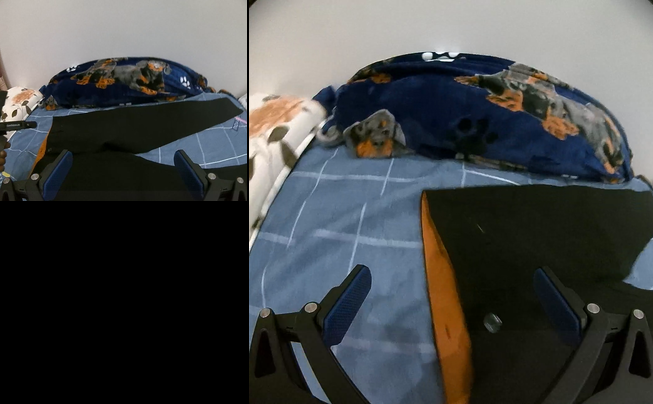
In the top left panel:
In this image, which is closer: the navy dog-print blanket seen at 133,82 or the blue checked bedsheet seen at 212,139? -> blue checked bedsheet
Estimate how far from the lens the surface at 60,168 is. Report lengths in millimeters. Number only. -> 77
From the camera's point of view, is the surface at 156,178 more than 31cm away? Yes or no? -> no
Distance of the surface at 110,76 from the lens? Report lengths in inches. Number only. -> 18.9
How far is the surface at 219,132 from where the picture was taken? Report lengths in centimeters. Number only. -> 29.4
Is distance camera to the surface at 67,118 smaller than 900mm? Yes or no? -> yes
